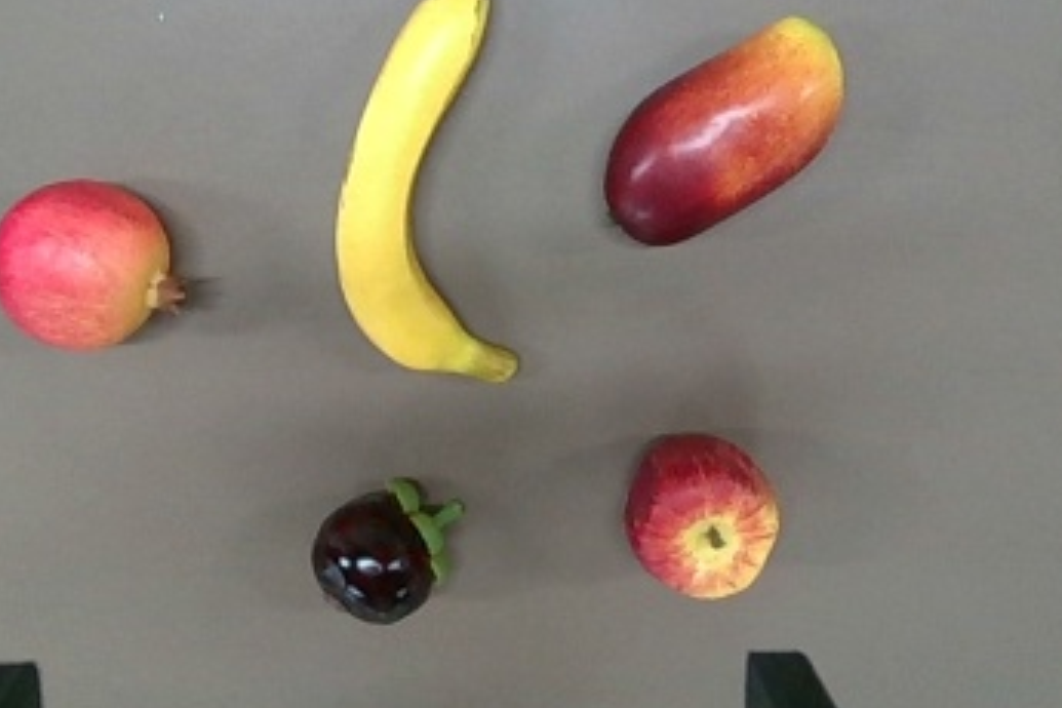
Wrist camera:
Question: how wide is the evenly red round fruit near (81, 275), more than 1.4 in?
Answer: Yes

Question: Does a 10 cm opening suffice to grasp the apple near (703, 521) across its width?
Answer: Yes

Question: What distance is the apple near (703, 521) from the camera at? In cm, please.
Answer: About 53.1 cm from the camera.

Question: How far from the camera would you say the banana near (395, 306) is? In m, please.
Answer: The banana near (395, 306) sits about 0.546 m away.

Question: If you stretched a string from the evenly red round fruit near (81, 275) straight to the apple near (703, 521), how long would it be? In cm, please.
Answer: Around 29.4 cm, point to point.

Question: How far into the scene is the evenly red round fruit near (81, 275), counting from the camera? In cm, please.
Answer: The camera is 51.5 cm from the evenly red round fruit near (81, 275).

